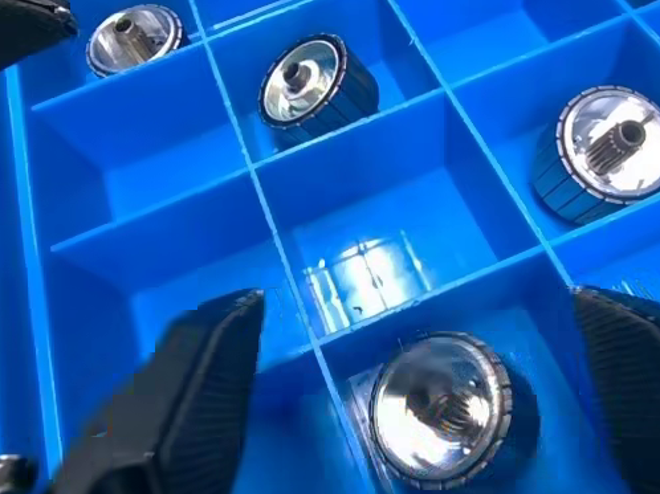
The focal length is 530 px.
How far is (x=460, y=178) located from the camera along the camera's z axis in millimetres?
146

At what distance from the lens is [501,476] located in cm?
10.5

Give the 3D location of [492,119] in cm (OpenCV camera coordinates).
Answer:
(4.6, -3.6, 14.8)

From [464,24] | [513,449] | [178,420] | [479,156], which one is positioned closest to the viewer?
[178,420]

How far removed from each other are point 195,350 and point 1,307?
6.8 cm

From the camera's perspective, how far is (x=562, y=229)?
0.142 m

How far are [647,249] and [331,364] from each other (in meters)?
0.088

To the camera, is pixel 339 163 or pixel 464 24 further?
pixel 464 24

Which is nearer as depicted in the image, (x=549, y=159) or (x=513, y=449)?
(x=513, y=449)

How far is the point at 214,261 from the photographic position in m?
0.155

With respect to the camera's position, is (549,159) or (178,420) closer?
(178,420)

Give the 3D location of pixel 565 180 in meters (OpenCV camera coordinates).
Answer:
(0.060, -0.017, 0.131)

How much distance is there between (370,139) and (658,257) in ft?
0.268

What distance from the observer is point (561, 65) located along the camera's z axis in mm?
140

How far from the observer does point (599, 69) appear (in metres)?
0.143

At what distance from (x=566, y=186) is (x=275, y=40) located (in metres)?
0.094

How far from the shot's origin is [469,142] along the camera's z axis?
5.07 inches

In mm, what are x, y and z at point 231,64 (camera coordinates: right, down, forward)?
(-29, -55, 160)

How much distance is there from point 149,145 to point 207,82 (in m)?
0.029

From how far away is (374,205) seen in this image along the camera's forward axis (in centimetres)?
15.6

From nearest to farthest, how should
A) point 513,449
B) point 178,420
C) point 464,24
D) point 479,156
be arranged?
1. point 178,420
2. point 513,449
3. point 479,156
4. point 464,24

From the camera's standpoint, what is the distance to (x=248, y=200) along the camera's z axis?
13.9cm

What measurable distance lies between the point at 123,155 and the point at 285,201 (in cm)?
6.4
